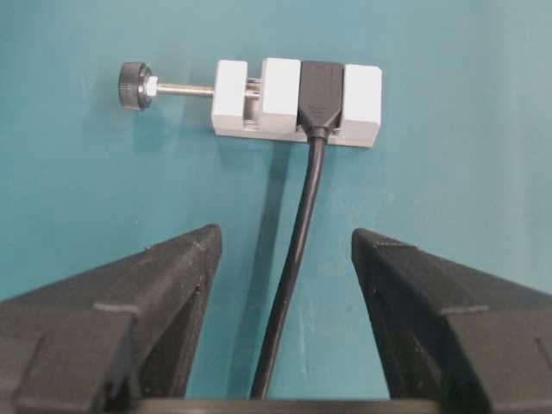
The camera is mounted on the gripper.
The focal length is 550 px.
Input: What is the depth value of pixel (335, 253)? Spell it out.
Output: Twenty-one centimetres.
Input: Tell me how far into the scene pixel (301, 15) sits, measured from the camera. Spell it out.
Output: Twenty-five centimetres.
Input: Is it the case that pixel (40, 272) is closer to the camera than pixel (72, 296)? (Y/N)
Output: N.
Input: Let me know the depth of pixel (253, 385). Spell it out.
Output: Nineteen centimetres.
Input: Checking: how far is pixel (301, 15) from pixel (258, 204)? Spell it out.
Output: Nine centimetres.
